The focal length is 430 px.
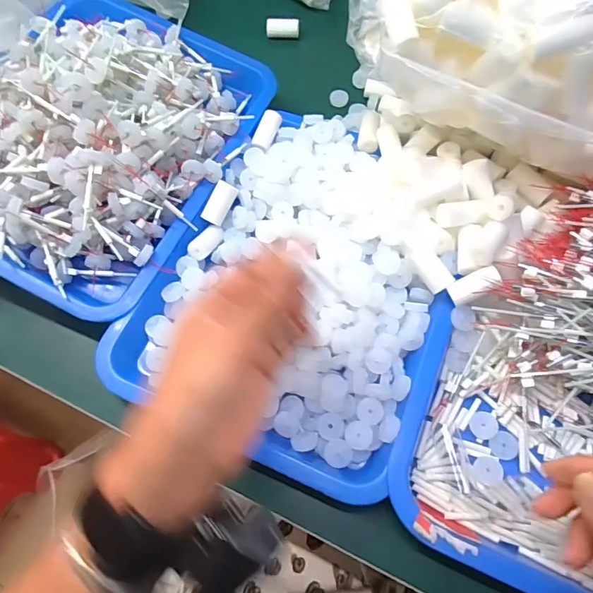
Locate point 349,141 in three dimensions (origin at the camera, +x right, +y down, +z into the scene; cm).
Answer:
(5.3, -15.5, 42.8)

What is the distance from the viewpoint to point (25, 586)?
21.4cm

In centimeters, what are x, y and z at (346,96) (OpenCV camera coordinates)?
(5.9, -23.5, 50.4)

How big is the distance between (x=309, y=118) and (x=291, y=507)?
1.199 feet

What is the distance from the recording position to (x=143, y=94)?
40.5 cm

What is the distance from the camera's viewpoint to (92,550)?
8.18 inches

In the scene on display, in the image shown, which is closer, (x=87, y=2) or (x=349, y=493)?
(x=349, y=493)

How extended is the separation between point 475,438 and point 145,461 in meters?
0.253

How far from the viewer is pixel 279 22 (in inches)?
21.47

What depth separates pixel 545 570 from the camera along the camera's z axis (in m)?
0.294

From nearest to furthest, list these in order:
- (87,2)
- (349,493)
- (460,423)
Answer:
(349,493) → (460,423) → (87,2)

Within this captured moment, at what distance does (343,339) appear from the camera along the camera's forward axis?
34.6cm

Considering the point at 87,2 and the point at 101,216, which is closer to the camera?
the point at 101,216

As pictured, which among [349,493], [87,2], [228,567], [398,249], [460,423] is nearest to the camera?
[228,567]

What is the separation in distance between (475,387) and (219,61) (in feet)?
1.393

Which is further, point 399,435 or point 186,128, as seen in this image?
point 186,128

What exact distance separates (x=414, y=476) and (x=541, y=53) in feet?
1.025

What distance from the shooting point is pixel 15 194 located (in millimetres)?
360

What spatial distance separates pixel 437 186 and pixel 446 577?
296 mm

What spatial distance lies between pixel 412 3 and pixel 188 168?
0.728 ft

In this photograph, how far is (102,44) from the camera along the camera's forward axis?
39.2cm

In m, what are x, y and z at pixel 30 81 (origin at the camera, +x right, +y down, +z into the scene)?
(-0.217, -0.175, 0.350)

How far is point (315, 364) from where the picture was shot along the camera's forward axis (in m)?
0.346
